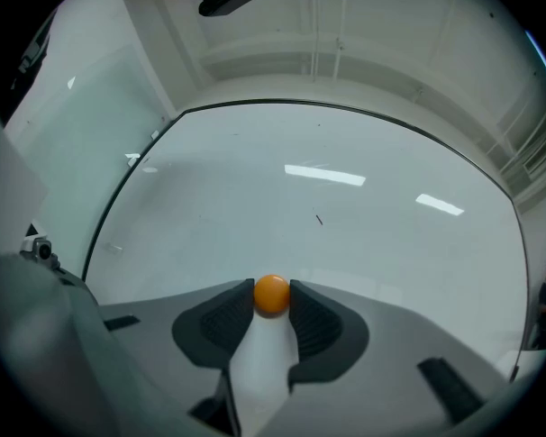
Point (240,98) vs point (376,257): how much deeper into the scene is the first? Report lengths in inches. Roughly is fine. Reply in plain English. In this image, point (240,98) is behind point (376,257) by roughly 34 inches.
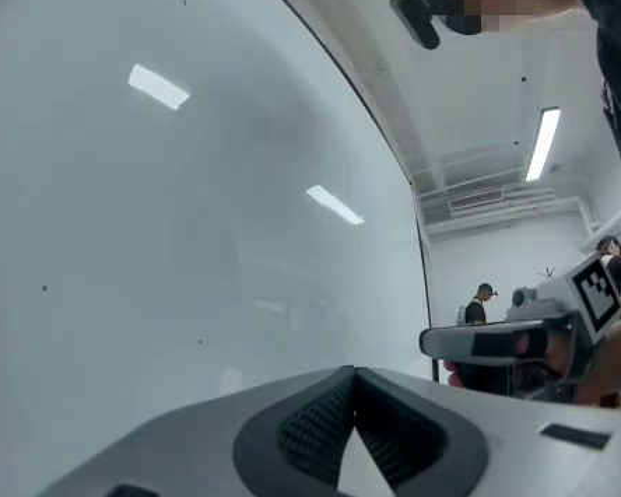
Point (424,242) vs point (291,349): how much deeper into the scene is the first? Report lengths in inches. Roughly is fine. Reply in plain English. In this image, point (424,242) is behind point (291,349) by roughly 112 inches.
